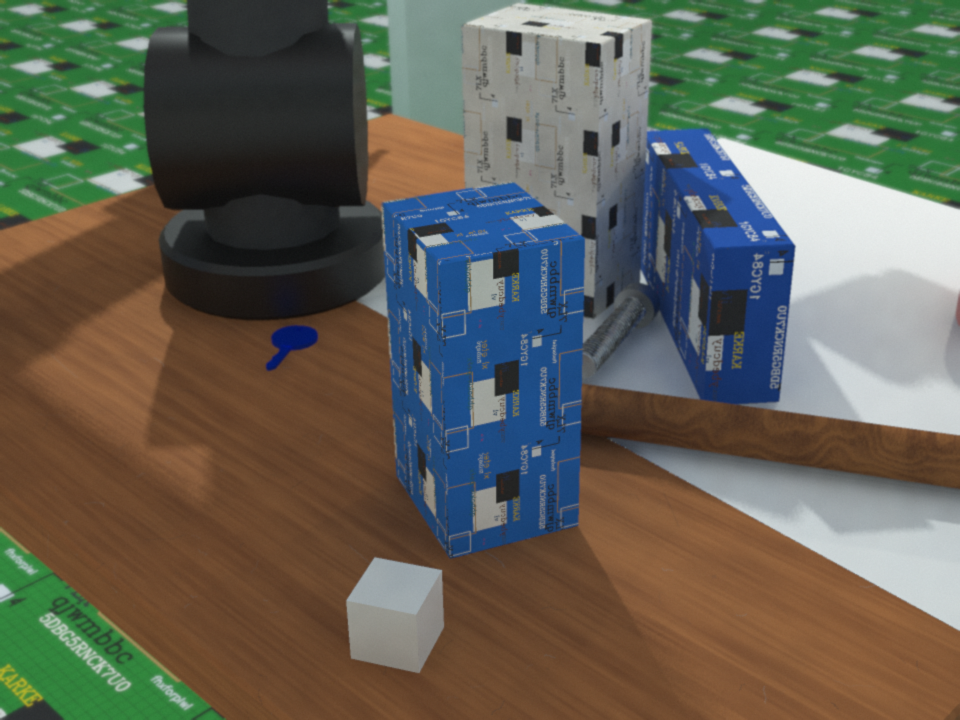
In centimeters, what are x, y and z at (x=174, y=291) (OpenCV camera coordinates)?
(-18.7, -4.2, 79.5)

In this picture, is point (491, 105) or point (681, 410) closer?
point (681, 410)

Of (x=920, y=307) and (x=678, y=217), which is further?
(x=920, y=307)

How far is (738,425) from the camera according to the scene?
2.031ft

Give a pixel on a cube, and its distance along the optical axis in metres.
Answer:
(395, 614), 0.491 metres

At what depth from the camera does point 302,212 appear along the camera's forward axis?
781mm

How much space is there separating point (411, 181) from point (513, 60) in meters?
0.271

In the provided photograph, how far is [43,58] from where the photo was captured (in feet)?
13.467

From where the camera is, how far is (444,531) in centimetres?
56.4

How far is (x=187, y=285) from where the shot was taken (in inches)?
30.70

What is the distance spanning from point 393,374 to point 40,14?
4506 mm

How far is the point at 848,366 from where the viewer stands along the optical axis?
2.343 feet

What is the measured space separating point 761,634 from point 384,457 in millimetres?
210

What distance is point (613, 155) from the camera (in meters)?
0.738

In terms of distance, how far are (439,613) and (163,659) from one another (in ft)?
0.405

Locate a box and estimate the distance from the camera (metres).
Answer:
(485, 363), 0.527 metres

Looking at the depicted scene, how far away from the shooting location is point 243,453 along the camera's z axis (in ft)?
2.117

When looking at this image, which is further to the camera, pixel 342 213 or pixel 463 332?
pixel 342 213

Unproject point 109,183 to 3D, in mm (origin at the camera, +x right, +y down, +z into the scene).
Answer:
(-881, -420, 3081)
